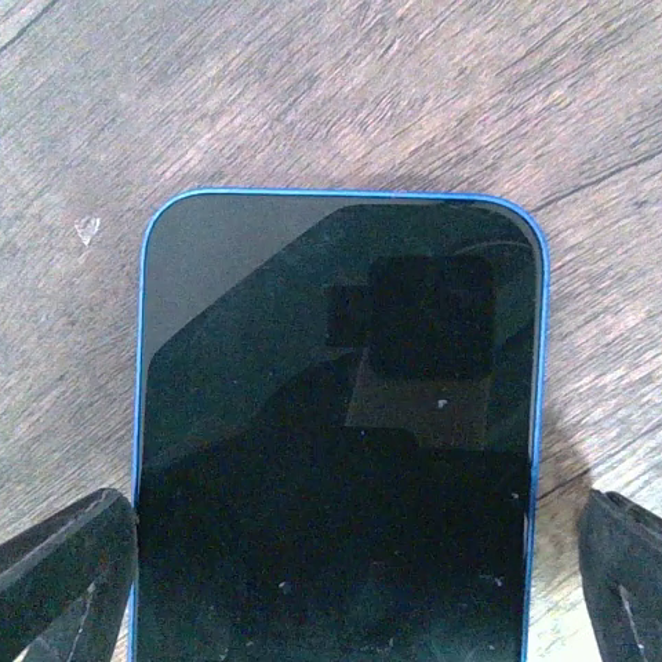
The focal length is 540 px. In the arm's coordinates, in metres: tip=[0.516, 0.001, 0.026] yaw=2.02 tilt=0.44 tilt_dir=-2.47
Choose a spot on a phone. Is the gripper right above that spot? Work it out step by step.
Phone: at (341, 344)
Spot straight below the gripper: (358, 524)
Gap right in the image ≈ -0.003 m
Gap up in the image ≈ 0.033 m
Image right, in the arm's axes = (cos(yaw), sin(yaw)) = (cos(2.02), sin(2.02)) = (-0.434, 0.901)
Image up, in the arm's axes = (-sin(yaw), cos(yaw)) = (-0.901, -0.434)
Move = gap right × image right + gap up × image up = -0.003 × (-0.434, 0.901) + 0.033 × (-0.901, -0.434) = (-0.028, -0.017) m
Target = tip + move = (0.516, 0.001) + (-0.028, -0.017) = (0.488, -0.016) m
Length of the move = √((-0.028)² + (-0.017)²) = 0.033 m
Lined up (within 0.02 m)? 0.033 ≥ 0.02, so no
